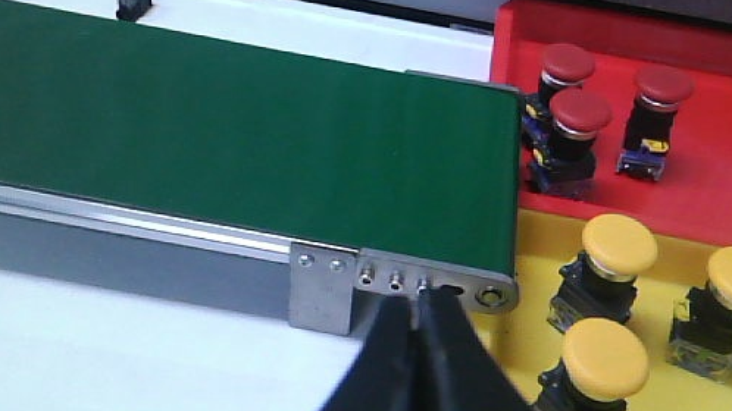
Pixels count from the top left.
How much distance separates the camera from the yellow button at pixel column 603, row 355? The yellow button at pixel column 603, row 355 lies at roughly 31.1 cm from the camera.
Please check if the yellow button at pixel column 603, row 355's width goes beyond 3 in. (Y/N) N
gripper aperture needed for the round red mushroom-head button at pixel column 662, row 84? The real width of the round red mushroom-head button at pixel column 662, row 84 is roughly 3.7 cm.
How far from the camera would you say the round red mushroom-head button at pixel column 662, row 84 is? The distance between the lens and the round red mushroom-head button at pixel column 662, row 84 is 46.9 cm.
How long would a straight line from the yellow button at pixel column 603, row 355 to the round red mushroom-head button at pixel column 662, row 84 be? From the yellow button at pixel column 603, row 355 to the round red mushroom-head button at pixel column 662, row 84 it is 22.0 cm.
